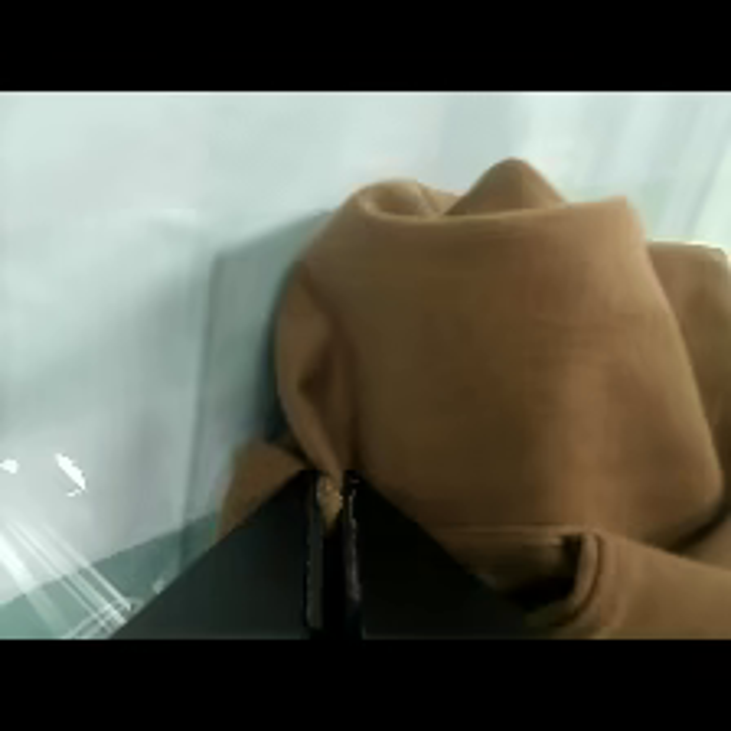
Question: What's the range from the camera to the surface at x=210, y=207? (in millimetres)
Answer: Roughly 165 mm.

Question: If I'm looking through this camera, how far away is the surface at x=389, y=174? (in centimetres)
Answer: About 20.5 cm from the camera.

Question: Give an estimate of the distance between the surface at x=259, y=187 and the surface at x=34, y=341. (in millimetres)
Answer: It's about 59 mm.

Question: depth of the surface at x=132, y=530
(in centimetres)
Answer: It's about 18.8 cm away.

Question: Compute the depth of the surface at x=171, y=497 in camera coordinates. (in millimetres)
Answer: 194 mm, roughly.

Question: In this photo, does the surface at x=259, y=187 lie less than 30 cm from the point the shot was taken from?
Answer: Yes

